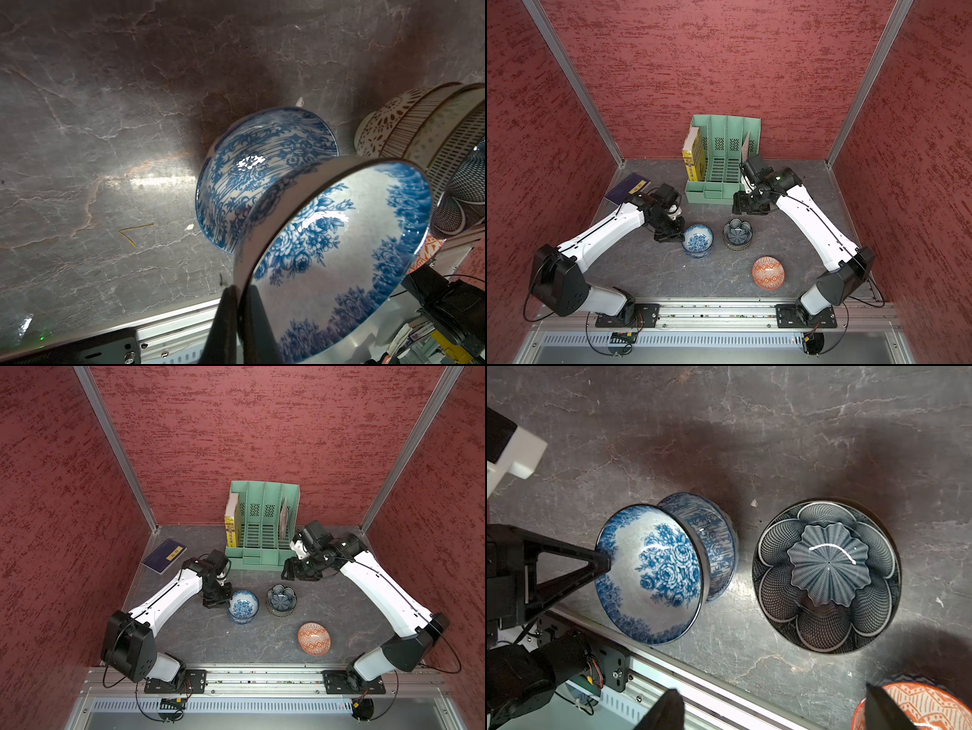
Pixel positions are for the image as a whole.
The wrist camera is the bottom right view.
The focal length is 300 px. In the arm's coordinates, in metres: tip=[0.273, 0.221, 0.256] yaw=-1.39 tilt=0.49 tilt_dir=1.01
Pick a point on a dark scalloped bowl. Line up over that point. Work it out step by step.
Dark scalloped bowl: at (828, 576)
Going straight down, the gripper lands at: (846, 571)
Error right in the picture ≈ -0.015 m
Error up in the picture ≈ -0.006 m
Picture right, in the arm's axes = (cos(yaw), sin(yaw)) = (cos(-1.39), sin(-1.39)) = (0.180, -0.984)
Picture up, in the arm's axes = (-sin(yaw), cos(yaw)) = (0.984, 0.180)
Move = error right × picture right + error up × picture up = -0.015 × (0.180, -0.984) + (-0.006) × (0.984, 0.180) = (-0.009, 0.014) m
New position = tip + move = (0.273, 0.221) + (-0.009, 0.014) = (0.264, 0.235) m
Length of the move = √((-0.009)² + 0.014²) = 0.017 m
Already lined up (within 0.02 m)? 0.017 < 0.02, so yes
